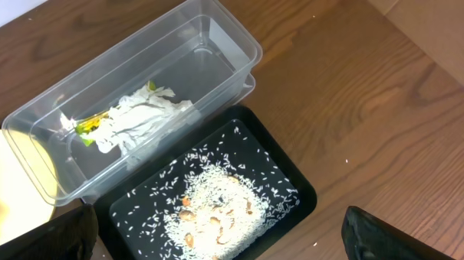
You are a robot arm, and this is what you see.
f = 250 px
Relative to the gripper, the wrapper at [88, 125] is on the left.
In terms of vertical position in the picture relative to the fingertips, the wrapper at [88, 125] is further up.
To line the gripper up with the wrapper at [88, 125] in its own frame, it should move 0.192 metres to the left and 0.067 metres down.
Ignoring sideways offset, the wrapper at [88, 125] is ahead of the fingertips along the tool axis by 0.270 metres.
